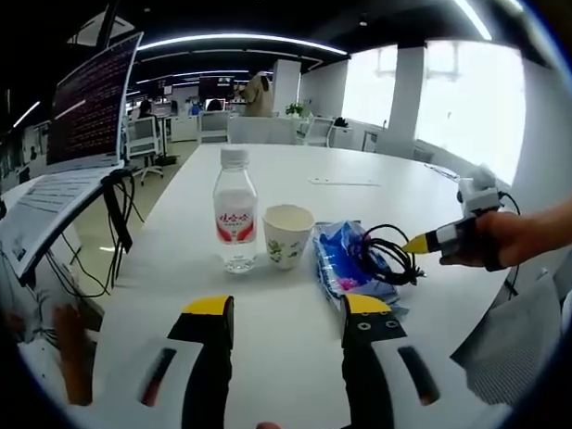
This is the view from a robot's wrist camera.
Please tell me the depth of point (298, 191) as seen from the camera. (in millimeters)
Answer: Point (298, 191) sits about 547 millimeters away.
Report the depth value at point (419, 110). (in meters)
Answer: About 2.140 meters.
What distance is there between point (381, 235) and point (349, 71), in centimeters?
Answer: The distance is about 488.2 centimeters.
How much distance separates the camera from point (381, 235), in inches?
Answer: Looks like 15.4 inches.
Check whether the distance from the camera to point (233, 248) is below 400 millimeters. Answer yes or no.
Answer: yes
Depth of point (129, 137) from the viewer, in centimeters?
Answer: 196.3 centimeters.
